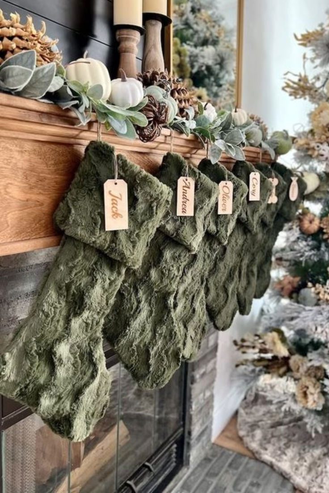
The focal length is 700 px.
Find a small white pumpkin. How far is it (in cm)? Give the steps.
Pixel: (90, 74)
Opposite edges: (70, 62), (111, 85)
Apparent size = √((111 − 70)² + (85 − 62)²) = 47 px
True size ≈ 7.9 cm
Depth = focal length × true size ÷ apparent size = 700 × 7.9 ÷ 47 = 117.7 cm
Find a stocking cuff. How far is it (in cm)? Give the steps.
Pixel: (91, 205)
Opposite edges: (81, 163), (146, 250)
Apparent size = √((146 − 81)² + (250 − 163)²) = 109 px
True size ≈ 18.6 cm
Depth = focal length × true size ÷ apparent size = 700 × 18.6 ÷ 109 = 119.4 cm
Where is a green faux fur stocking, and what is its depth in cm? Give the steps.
Pixel: (165, 291)
Opposite edges: (141, 386), (193, 167)
Apparent size = √((193 − 141)² + (386 − 167)²) = 225 px
True size ≈ 46.1 cm
Depth = focal length × true size ÷ apparent size = 700 × 46.1 ÷ 225 = 143.4 cm
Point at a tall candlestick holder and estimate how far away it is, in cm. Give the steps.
Pixel: (153, 41)
Opposite edges: (152, 69), (155, 13)
Apparent size = √((155 − 152)² + (69 − 13)²) = 56 px
True size ≈ 12.4 cm
Depth = focal length × true size ÷ apparent size = 700 × 12.4 ÷ 56 = 155.0 cm
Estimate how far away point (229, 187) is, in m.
1.593
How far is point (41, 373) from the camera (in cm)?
117.3
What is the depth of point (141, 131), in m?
1.282
